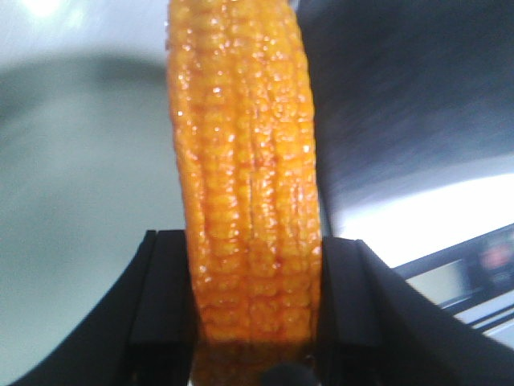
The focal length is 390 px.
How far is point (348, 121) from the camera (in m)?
0.177
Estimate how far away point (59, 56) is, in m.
0.167
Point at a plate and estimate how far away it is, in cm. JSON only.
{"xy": [73, 202], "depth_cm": 18.2}
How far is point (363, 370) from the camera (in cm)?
8.2
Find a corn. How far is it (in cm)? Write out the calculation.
Pixel: (250, 185)
Edges: (182, 195), (317, 185)
Apparent size = √((317 - 182)² + (195 - 185)²) = 135 px
Actual size ≈ 3.3 cm
Depth = focal length · actual size / apparent size = 390 · 3.3 / 135 = 9.5 cm
